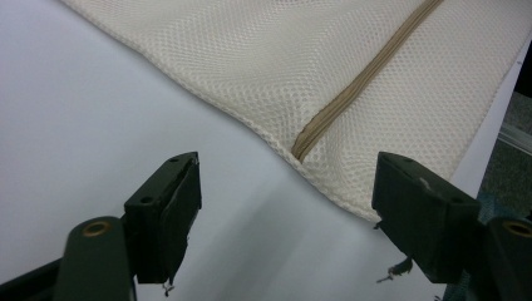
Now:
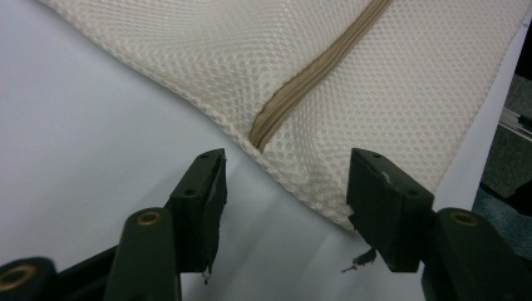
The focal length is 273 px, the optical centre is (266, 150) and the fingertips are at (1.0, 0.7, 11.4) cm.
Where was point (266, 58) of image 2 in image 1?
[305, 91]
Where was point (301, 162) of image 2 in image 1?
[332, 170]
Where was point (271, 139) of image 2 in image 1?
[309, 152]
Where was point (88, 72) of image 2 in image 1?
[164, 97]
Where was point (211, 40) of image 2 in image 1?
[262, 77]
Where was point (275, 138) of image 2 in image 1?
[312, 152]
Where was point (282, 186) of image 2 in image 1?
[317, 188]
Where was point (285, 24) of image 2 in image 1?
[318, 65]
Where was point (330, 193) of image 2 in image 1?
[355, 195]
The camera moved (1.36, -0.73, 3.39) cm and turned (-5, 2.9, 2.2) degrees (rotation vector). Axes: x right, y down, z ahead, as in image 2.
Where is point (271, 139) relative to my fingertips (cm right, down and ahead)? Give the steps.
Match in image 1: (309, 152)
Lens distortion: small
Without the rotation = (309, 152) rotated by (5, -2.9, -2.2) degrees = (295, 127)
Disparity in x = 295 − 271 = 24 px
Pixels from centre = 295 − 266 = 29 px
Depth = (focal length × move right − pixels from centre × move ahead) / disparity = (273 × 1.36 − 29 × 3.39) / 24 = (371.28 − 98.31) / 24 = 272.97 / 24 = 11.4 cm
Right of the camera = (x − centre x) × depth / focal length = (271 − 266) × 11.4 / 273 = 0.2 cm
Down from the camera = (y − centre y) × depth / focal length = (139 − 150) × 11.4 / 273 = -0.5 cm
From the fingertips = (right, down, depth) − fingertips = (0.2, -0.5, 11.4) − (1.0, 0.7, 11.4) = (-0.8, -1.2, 0.0) cm
Between the fingers? maybe
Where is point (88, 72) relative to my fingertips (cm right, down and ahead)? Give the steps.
Match in image 1: (164, 97)
Lens distortion: small
Without the rotation = (164, 97) rotated by (5, -2.9, -2.2) degrees = (143, 75)
Disparity in x = 143 − 88 = 55 px
Pixels from centre = 143 − 266 = -123 px
Depth = (focal length × move right − pixels from centre × move ahead) / disparity = (273 × 1.36 − (-123) × 3.39) / 55 = (371.28 − (-416.97)) / 55 = 788.25 / 55 = 14.3 cm
Right of the camera = (x − centre x) × depth / focal length = (88 − 266) × 14.3 / 273 = -9.3 cm
Down from the camera = (y − centre y) × depth / focal length = (72 − 150) × 14.3 / 273 = -4.1 cm
From the fingertips = (right, down, depth) − fingertips = (-9.3, -4.1, 14.3) − (1.0, 0.7, 11.4) = (-10.3, -4.8, 2.9) cm
Between the fingers? no
